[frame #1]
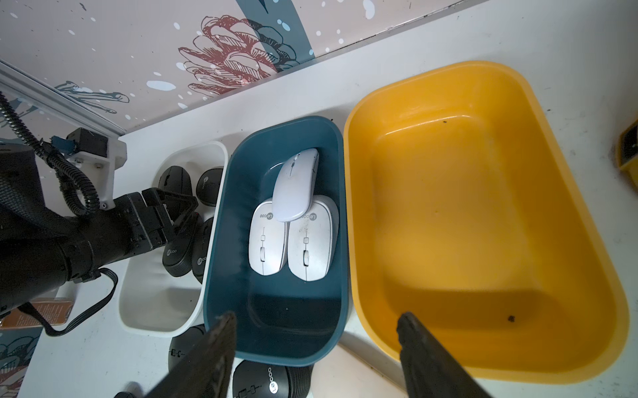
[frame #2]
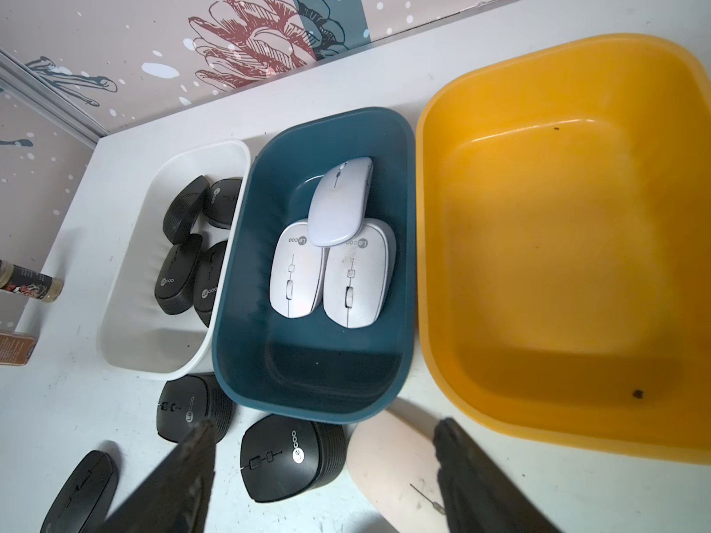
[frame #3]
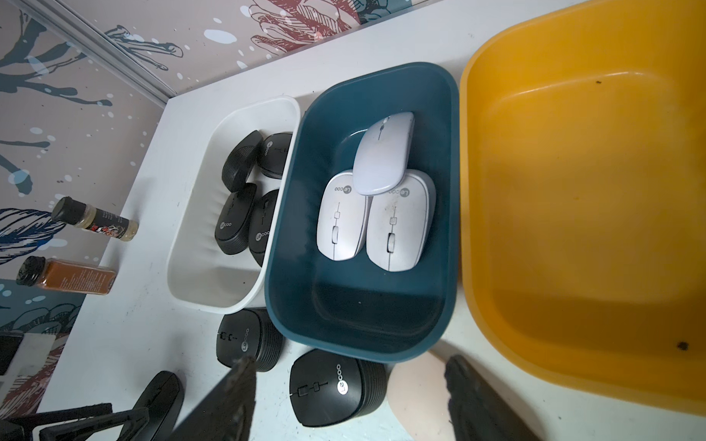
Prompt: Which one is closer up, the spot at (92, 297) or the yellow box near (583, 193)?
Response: the yellow box near (583, 193)

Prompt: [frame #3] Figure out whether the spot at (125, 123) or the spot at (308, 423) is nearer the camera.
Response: the spot at (308, 423)

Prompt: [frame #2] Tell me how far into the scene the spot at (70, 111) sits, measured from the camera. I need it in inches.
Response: 22.3 in

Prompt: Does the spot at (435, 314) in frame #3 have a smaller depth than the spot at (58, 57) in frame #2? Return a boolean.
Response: true

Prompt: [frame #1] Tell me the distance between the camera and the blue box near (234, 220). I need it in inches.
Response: 11.8 in

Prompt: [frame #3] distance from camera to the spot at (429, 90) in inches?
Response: 10.0 in

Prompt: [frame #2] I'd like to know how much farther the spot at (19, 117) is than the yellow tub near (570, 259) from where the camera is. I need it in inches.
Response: 10.5 in

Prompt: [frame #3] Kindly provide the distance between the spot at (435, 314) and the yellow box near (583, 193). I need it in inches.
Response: 6.0 in

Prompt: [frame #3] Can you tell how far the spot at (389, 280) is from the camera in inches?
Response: 9.9 in

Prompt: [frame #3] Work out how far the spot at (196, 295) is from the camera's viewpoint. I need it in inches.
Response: 12.0 in

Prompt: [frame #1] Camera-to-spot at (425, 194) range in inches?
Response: 10.0 in

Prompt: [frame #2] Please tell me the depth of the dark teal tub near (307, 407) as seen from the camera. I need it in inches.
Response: 8.2 in

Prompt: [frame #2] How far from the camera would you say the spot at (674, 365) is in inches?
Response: 8.1 in

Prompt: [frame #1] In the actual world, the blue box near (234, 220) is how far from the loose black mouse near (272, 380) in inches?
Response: 6.9 in

